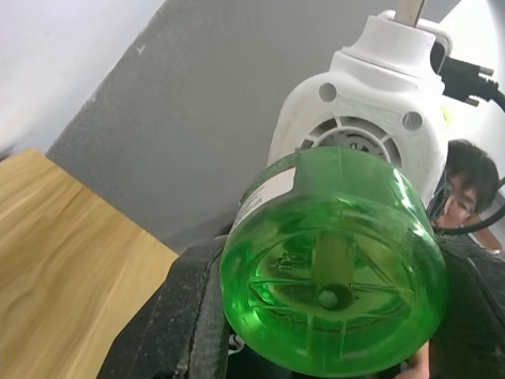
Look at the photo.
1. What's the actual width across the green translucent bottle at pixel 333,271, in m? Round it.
The green translucent bottle at pixel 333,271: about 0.04 m.
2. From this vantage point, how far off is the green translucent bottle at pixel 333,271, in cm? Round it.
8 cm or so.
